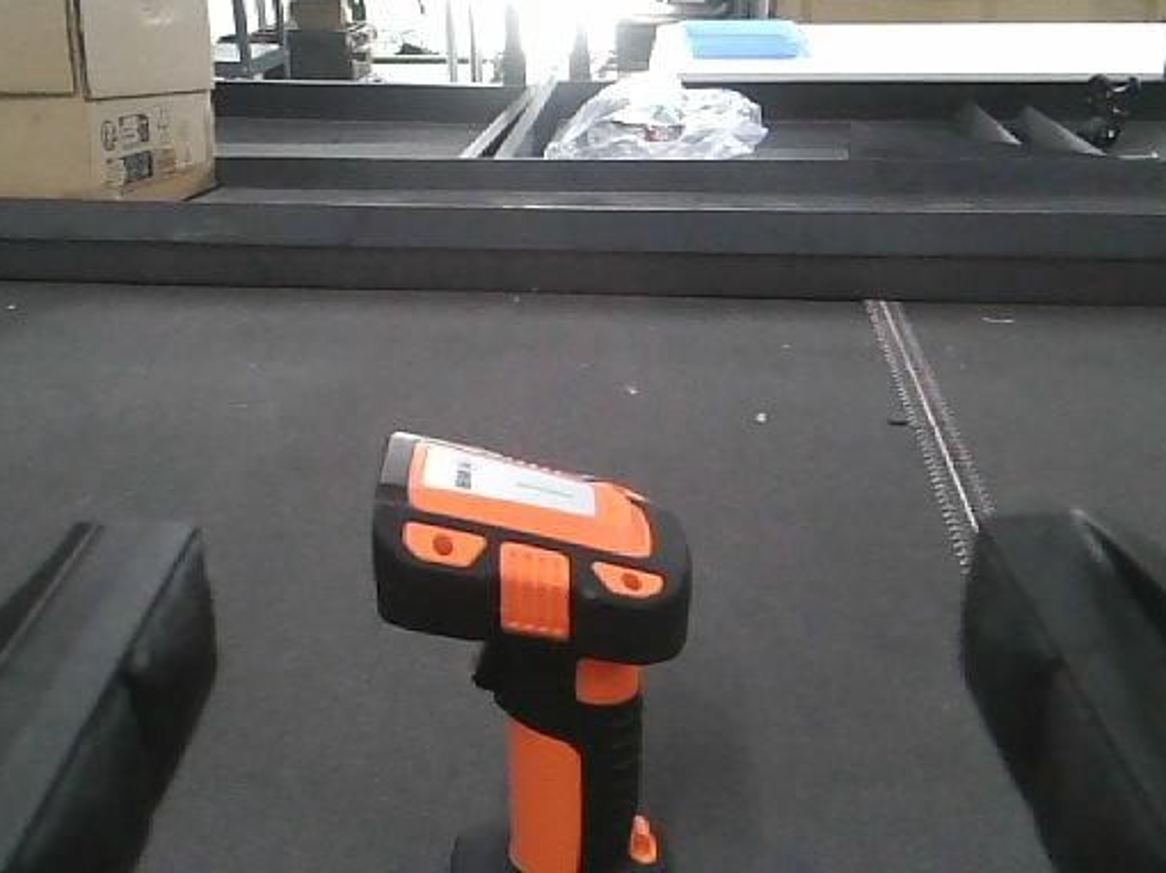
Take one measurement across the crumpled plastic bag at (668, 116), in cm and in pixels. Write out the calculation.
True size ≈ 27.2 cm
Endpoints: (574, 116), (760, 116)
Size in the image = 760 - 574 = 186 px
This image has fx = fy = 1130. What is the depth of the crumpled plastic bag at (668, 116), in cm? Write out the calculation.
Distance from the camera = focal length · true size / size in the image = 1130 · 27.2 / 186 = 165.2 cm
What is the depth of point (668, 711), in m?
0.504
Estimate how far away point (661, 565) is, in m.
0.345
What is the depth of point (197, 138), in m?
1.207
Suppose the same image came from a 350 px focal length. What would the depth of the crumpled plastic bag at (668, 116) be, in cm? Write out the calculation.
Distance from the camera = focal length · true size / size in the image = 350 · 27.2 / 186 = 51.2 cm
